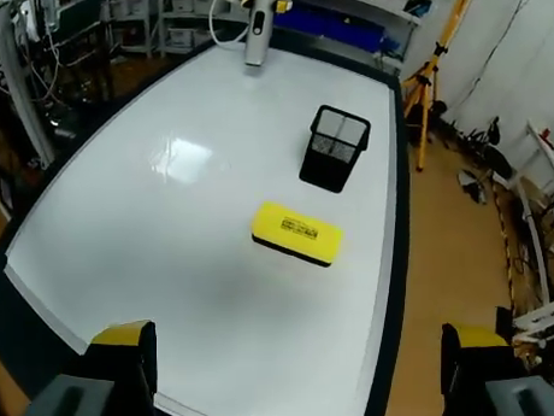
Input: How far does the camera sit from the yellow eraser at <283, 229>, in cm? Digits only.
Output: 31.2
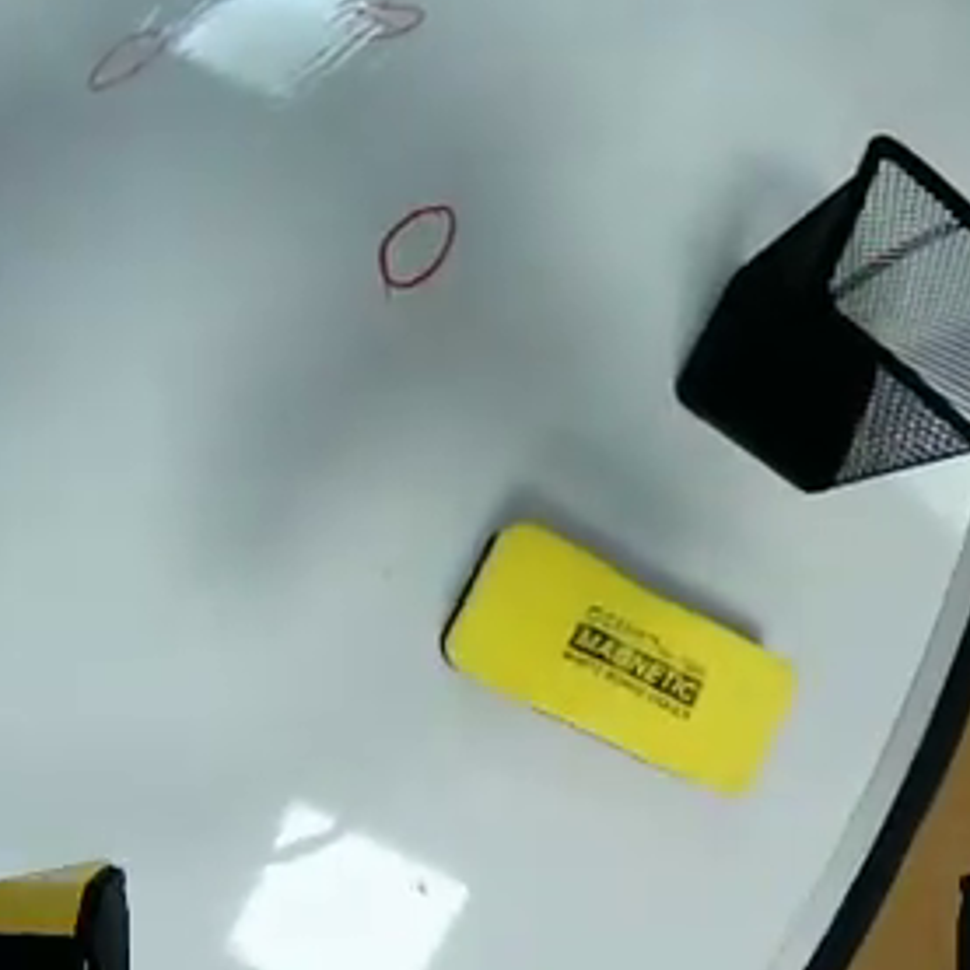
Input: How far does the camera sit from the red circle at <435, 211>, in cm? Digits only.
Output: 24.4
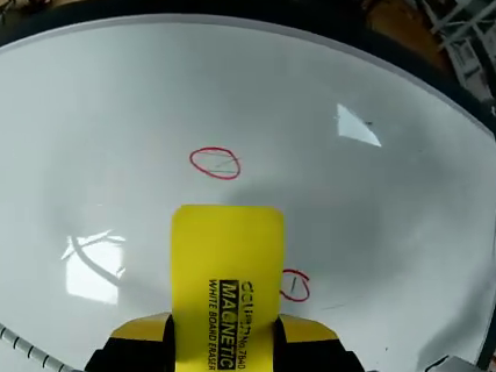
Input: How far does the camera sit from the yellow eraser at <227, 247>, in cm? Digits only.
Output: 9.5
